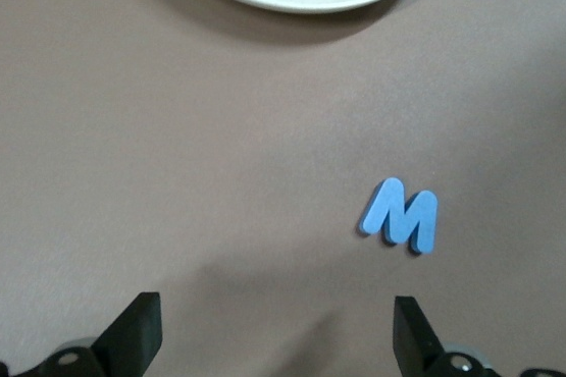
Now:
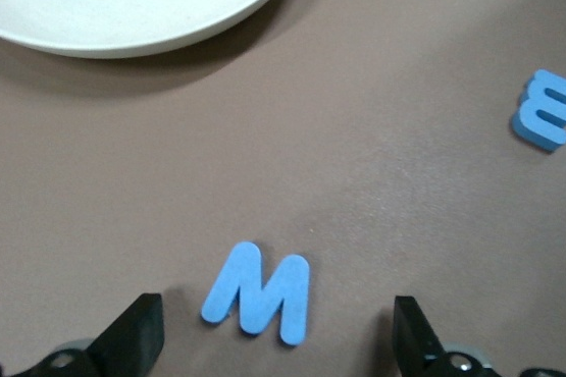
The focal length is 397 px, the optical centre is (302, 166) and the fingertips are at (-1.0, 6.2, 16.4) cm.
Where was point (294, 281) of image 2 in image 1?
[426, 209]
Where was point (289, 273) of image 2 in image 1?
[423, 203]
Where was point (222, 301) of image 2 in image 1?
[378, 218]
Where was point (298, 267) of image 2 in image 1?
[429, 200]
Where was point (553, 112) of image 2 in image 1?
out of view
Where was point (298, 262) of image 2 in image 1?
[429, 196]
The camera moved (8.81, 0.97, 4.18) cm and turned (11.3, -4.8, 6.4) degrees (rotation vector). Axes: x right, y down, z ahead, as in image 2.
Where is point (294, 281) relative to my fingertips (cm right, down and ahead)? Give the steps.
Match in image 1: (426, 209)
Lens distortion: small
Corrected for the turn = (426, 209) rotated by (-11.3, 4.8, -6.4) degrees = (478, 276)
Shift in x = 478 - 294 = 184 px
Pixels from centre = 478 - 302 = 176 px
Depth = (focal length * move right - pixels from centre * move ahead) / shift = (397 * 8.81 - 176 * 4.18) / 184 = (3497.57 - 735.68) / 184 = 2761.89 / 184 = 15.0 cm
Right of the camera = (x - centre x) * depth / focal length = (294 - 302) * 15.0 / 397 = -0.3 cm
Down from the camera = (y - centre y) * depth / focal length = (281 - 166) * 15.0 / 397 = 4.3 cm
Offset = (right, down, depth) - fingertips = (-0.3, 4.3, 15.0) - (-1.0, 6.2, 16.4) = (0.7, -1.9, -1.4) cm
Between the fingers? no
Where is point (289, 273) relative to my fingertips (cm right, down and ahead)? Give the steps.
Match in image 1: (423, 203)
Lens distortion: small
Corrected for the turn = (423, 203) rotated by (-11.3, 4.8, -6.4) degrees = (474, 270)
Shift in x = 474 - 289 = 185 px
Pixels from centre = 474 - 302 = 172 px
Depth = (focal length * move right - pixels from centre * move ahead) / shift = (397 * 8.81 - 172 * 4.18) / 185 = (3497.57 - 718.96) / 185 = 2778.61 / 185 = 15.0 cm
Right of the camera = (x - centre x) * depth / focal length = (289 - 302) * 15.0 / 397 = -0.5 cm
Down from the camera = (y - centre y) * depth / focal length = (273 - 166) * 15.0 / 397 = 4.0 cm
Offset = (right, down, depth) - fingertips = (-0.5, 4.0, 15.0) - (-1.0, 6.2, 16.4) = (0.5, -2.2, -1.4) cm
Between the fingers? no
